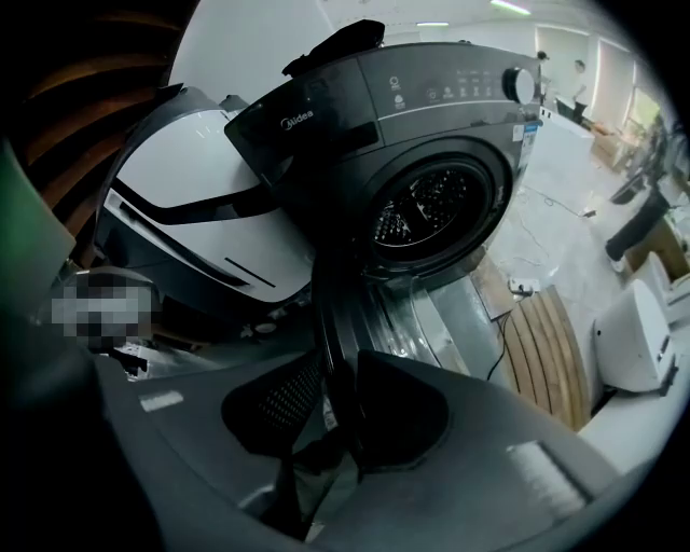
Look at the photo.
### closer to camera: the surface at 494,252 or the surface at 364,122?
the surface at 364,122

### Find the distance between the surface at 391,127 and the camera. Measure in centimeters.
18.4 cm

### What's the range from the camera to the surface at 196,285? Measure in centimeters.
50.2 cm

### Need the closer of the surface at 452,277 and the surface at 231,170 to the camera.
the surface at 231,170

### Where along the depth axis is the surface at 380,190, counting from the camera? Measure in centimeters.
28.2 cm

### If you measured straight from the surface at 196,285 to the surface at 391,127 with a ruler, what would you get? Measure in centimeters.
75.7 cm

